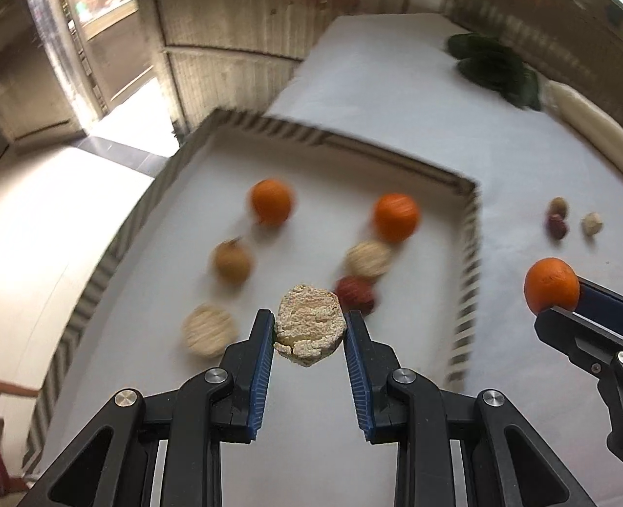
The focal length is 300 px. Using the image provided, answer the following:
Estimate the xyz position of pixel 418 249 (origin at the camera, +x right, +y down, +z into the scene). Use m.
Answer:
(0.078, -0.003, 0.211)

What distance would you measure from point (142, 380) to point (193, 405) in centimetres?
12.5

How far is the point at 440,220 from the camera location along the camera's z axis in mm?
223

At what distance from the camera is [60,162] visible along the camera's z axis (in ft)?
4.041

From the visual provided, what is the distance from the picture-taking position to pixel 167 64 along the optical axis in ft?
2.676

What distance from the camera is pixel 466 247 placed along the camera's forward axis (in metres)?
0.194

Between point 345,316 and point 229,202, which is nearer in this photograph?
point 345,316

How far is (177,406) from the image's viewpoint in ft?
0.213

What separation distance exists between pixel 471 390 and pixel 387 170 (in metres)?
0.173

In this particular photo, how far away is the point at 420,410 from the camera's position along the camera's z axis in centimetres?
6.6

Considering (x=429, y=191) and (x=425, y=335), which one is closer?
(x=425, y=335)

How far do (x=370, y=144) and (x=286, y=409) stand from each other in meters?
0.189

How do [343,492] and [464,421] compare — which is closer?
[464,421]

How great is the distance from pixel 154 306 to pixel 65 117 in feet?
6.121

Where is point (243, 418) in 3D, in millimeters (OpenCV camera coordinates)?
(-17, 43, 69)

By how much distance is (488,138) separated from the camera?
0.933ft

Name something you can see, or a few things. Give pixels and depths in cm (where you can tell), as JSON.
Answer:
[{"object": "long white radish", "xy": [598, 138]}, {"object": "red date", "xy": [353, 291], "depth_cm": 17.8}, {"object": "brown fruit", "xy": [232, 260], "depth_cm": 17.3}, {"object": "striped-rim box", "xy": [472, 262], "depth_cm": 17.6}]

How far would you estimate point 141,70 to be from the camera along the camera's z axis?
1495 millimetres
